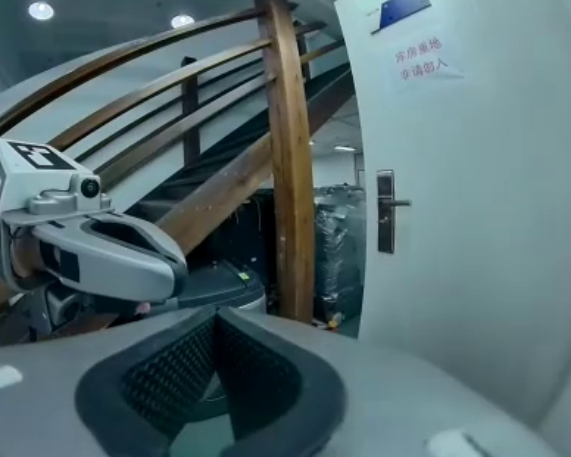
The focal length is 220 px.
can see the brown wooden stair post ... yes
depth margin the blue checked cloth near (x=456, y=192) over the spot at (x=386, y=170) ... not in the image
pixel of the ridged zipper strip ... no ridged zipper strip in view
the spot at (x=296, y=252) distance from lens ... 122 cm
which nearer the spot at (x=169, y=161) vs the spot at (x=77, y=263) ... the spot at (x=77, y=263)
